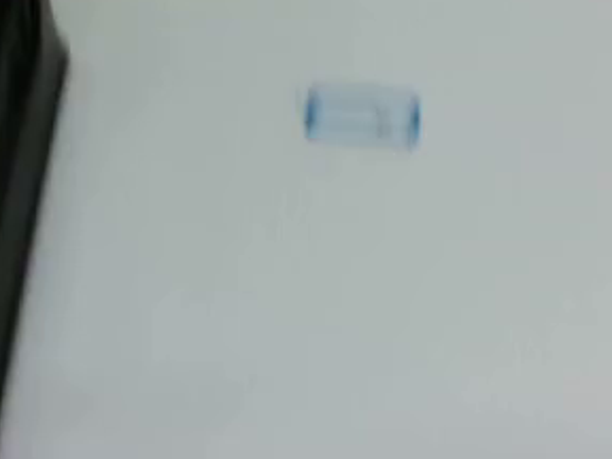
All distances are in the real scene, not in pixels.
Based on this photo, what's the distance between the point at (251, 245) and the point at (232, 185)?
Somewhere around 2.6 centimetres.
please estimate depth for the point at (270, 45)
44.0 centimetres or so.
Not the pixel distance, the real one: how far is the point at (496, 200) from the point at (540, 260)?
Roughly 2.7 centimetres in a straight line.
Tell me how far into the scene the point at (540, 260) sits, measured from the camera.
Maybe 37.0 centimetres.
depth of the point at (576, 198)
Roughly 39.0 centimetres from the viewpoint.
